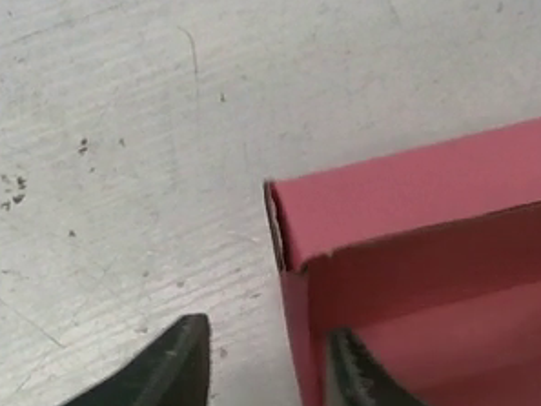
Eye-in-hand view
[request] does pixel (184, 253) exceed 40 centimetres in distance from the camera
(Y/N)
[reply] N
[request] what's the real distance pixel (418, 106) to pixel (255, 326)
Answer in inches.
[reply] 3.5 inches
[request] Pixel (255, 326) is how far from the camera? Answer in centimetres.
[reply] 21.6 centimetres
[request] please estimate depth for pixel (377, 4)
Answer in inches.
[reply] 9.5 inches
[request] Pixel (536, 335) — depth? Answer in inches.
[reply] 7.1 inches
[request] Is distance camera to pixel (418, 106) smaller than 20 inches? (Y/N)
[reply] Y
